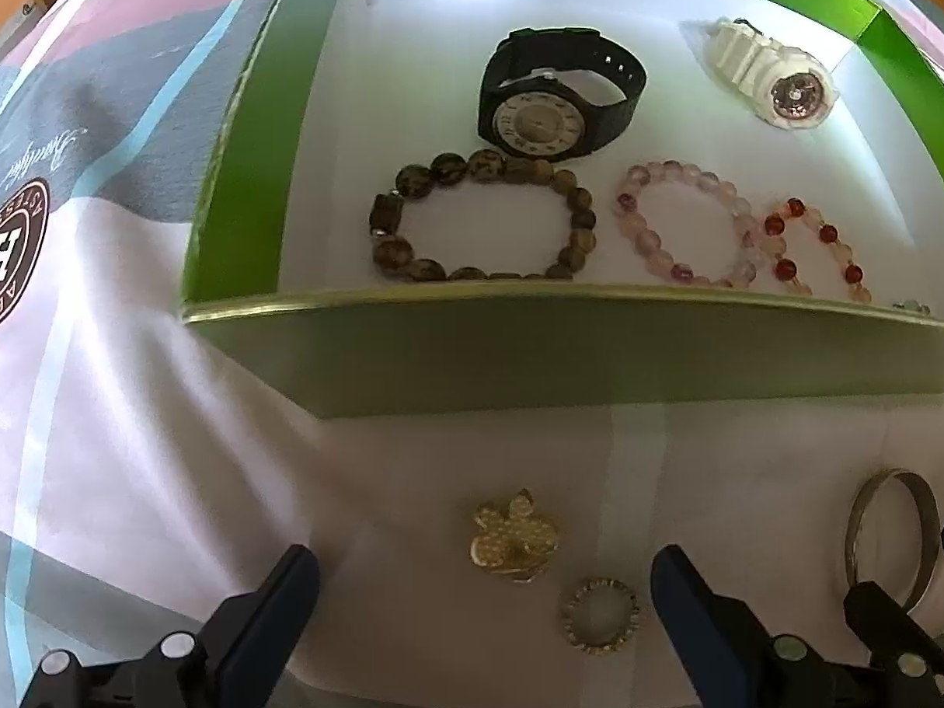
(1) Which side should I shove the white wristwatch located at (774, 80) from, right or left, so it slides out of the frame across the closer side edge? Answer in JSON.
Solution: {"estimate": "left"}
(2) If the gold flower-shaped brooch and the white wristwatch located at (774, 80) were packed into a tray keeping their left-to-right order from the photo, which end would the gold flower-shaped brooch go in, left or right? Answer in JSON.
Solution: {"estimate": "left"}
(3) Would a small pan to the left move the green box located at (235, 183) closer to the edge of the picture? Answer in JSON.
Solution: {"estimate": "no"}
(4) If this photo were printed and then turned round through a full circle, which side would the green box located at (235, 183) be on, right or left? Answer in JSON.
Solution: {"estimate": "left"}
